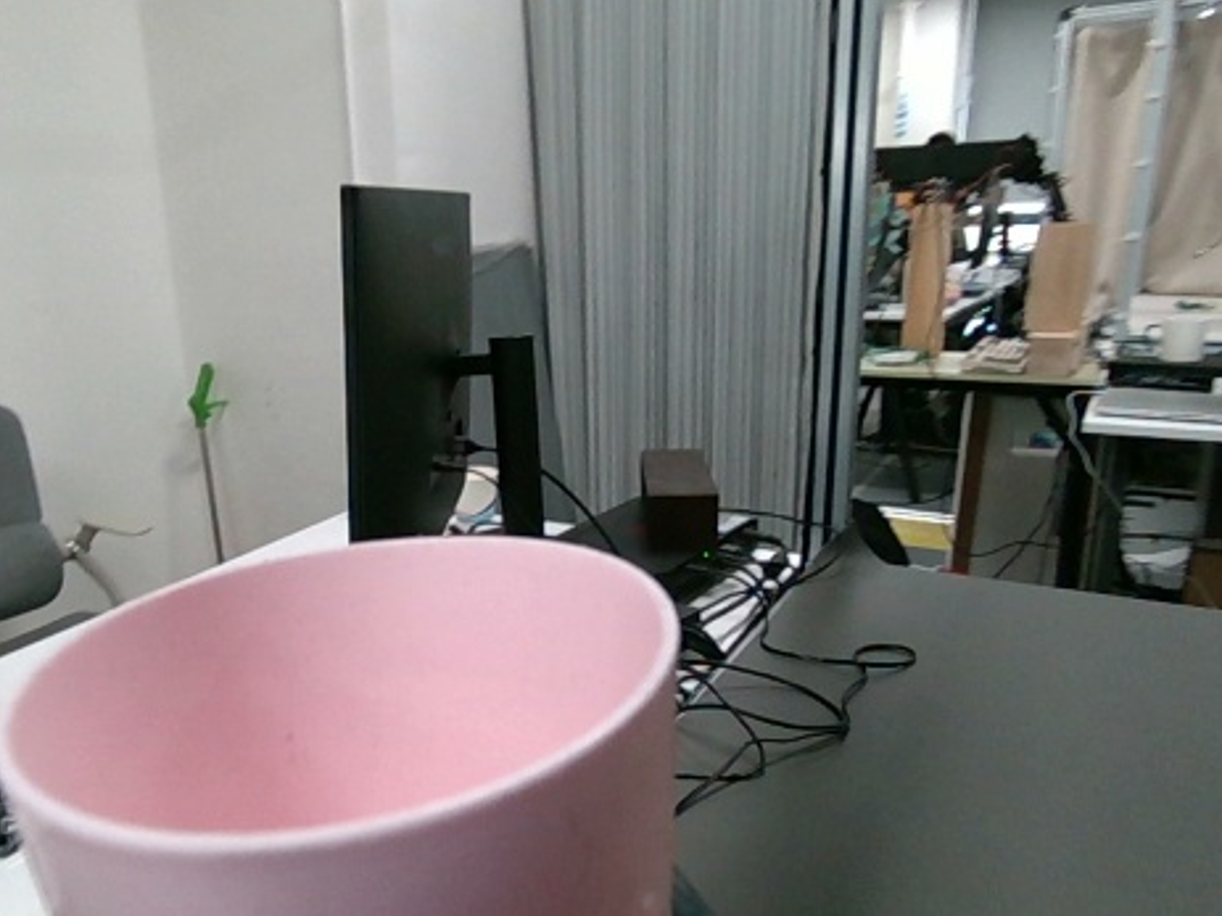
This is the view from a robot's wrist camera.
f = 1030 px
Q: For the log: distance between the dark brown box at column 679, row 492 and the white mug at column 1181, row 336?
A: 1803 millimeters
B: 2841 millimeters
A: A
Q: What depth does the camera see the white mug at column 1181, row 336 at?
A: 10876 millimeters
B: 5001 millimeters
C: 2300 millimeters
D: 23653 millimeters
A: C
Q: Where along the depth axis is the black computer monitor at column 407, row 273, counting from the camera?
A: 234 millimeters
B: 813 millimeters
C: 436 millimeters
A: B
